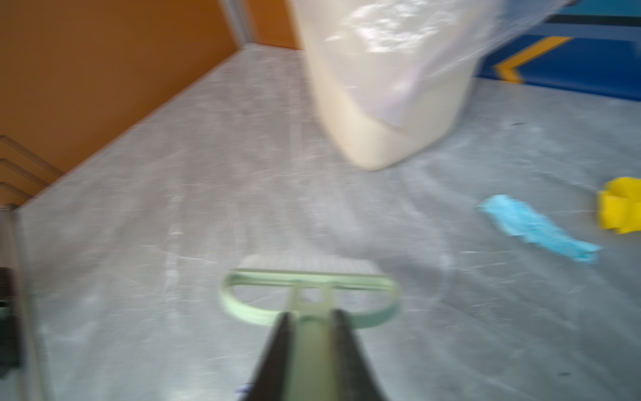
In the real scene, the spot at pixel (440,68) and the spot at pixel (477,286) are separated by twenty centimetres, point to point.
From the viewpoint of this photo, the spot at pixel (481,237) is twenty-five centimetres away.
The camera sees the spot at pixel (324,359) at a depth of seven centimetres.
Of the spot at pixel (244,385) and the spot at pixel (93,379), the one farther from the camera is the spot at pixel (93,379).
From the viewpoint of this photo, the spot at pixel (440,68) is twenty-one centimetres away.
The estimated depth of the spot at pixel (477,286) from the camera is twenty-two centimetres.
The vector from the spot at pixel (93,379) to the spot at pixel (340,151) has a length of forty-one centimetres.
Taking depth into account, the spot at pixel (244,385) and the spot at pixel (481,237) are twenty-eight centimetres apart.
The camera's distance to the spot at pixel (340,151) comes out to thirty-seven centimetres.
